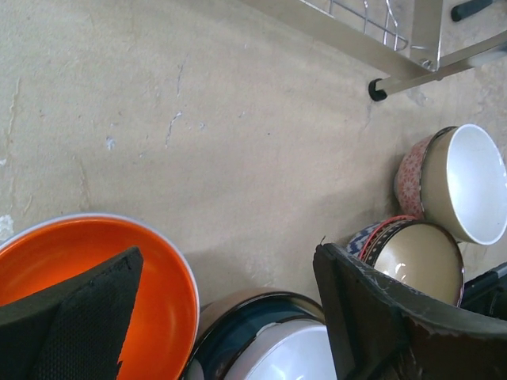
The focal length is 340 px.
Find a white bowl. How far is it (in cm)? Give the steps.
Location: (465, 177)
Endpoints: (465, 124), (465, 241)
Span in the image = 241 - 124 = 117 px
Physical span ≈ 11.1 cm
Distance = focal length × physical span / span in the image = 340 × 11.1 / 117 = 32.3 cm
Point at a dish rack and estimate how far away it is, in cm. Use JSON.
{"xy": [329, 17], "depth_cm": 23.3}
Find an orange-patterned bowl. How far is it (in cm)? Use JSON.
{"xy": [59, 248], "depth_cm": 17.4}
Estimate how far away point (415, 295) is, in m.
0.090
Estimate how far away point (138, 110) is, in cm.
24.6
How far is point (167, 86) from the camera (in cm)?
25.6
